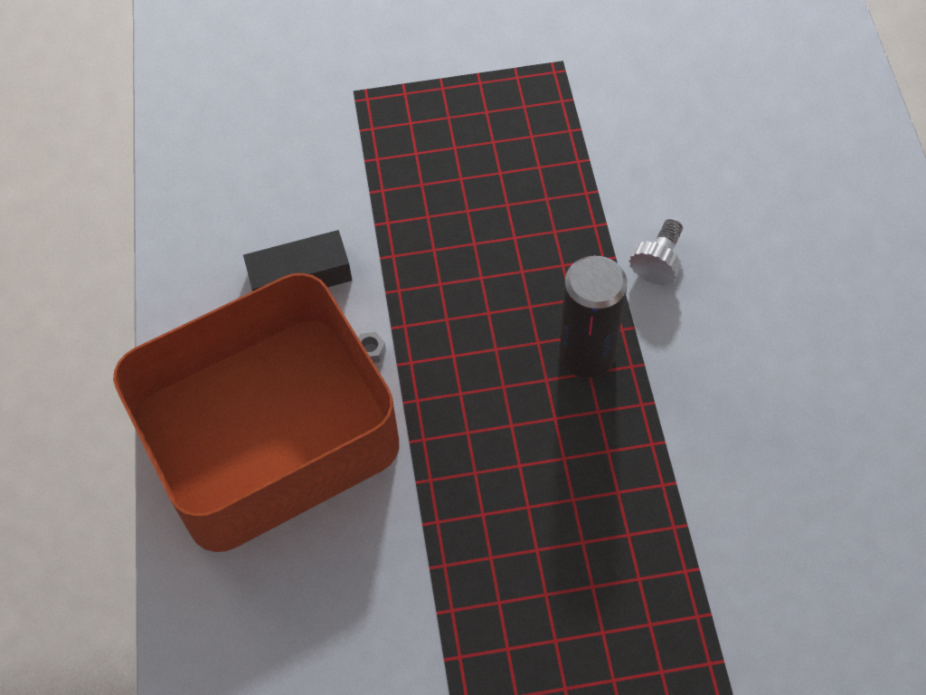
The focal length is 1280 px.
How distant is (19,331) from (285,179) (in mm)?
878

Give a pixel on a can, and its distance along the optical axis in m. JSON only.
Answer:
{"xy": [591, 316], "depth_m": 1.094}

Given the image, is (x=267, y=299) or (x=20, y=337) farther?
(x=20, y=337)

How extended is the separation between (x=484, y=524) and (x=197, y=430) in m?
0.28

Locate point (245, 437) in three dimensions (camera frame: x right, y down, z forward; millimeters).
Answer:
(-199, 82, 1173)

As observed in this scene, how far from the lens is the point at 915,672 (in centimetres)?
105.6

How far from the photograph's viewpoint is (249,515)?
1.09 meters

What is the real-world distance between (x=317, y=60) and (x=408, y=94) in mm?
112

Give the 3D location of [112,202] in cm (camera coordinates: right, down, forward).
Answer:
(-58.3, -24.1, 213.4)

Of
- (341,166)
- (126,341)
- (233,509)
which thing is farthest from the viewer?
(126,341)

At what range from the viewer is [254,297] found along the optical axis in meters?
1.16

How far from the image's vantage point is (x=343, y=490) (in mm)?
1145

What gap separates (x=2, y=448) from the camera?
1917 mm

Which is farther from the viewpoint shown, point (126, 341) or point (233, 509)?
point (126, 341)

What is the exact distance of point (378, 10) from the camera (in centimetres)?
143.1

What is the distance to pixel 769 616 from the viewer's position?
108.2 centimetres

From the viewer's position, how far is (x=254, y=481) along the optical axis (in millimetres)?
1151

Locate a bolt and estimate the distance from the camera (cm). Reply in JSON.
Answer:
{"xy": [658, 255], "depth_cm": 120.6}

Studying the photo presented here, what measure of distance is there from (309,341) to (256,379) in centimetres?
6.2
